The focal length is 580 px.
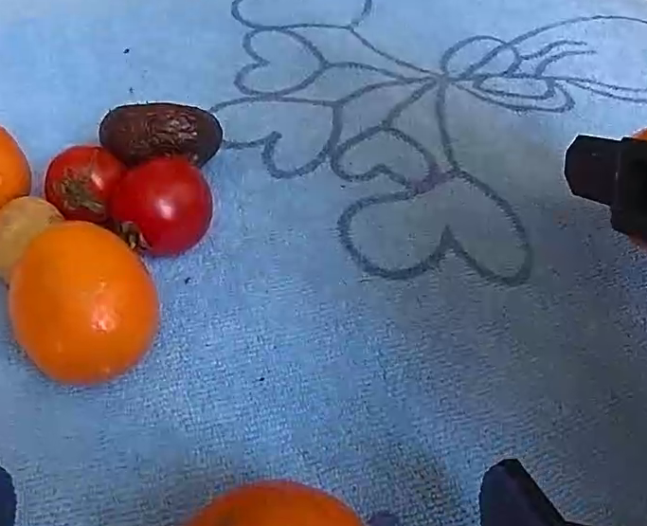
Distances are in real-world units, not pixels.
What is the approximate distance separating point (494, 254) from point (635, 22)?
0.256m

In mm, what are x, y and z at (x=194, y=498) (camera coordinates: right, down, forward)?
(-28, 52, 120)

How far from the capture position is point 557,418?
0.139 meters

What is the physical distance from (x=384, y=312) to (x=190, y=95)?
0.405ft

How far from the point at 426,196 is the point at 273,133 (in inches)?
2.37

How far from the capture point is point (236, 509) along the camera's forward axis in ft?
0.313

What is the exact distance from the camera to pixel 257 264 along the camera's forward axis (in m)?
0.167

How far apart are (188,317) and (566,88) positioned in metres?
0.202

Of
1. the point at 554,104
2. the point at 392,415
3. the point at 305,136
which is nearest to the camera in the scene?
the point at 392,415

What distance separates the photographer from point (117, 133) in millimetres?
170

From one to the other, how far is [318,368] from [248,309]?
2.6cm

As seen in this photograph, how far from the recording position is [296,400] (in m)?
0.139

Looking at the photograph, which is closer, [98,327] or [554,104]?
[98,327]

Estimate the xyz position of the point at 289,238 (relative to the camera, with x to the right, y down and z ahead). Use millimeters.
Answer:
(-10, -7, 174)

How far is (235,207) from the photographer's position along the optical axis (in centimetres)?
18.2

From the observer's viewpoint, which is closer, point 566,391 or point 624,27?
point 566,391

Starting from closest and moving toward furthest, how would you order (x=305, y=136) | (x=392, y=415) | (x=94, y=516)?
(x=94, y=516) < (x=392, y=415) < (x=305, y=136)

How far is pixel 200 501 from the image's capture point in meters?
0.120

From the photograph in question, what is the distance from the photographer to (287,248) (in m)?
0.171

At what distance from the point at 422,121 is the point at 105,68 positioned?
0.137 metres

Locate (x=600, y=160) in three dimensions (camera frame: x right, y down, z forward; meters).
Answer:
(0.082, -0.031, 0.156)

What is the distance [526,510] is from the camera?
0.296 feet

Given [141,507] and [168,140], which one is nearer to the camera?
[141,507]
